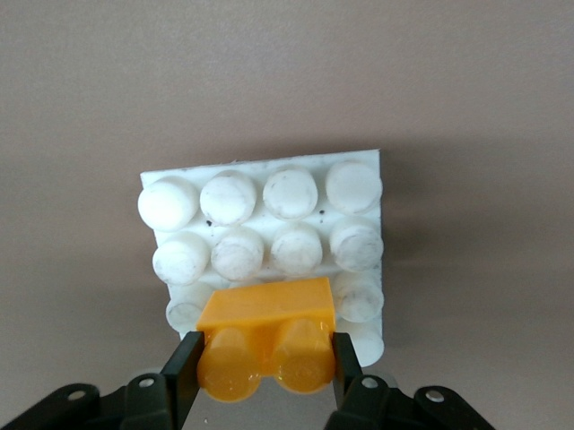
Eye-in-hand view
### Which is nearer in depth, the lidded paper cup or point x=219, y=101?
I can't tell, because I don't see any lidded paper cup.

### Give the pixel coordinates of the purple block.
I can't see the purple block here.

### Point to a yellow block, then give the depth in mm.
x=267, y=322, 152 millimetres

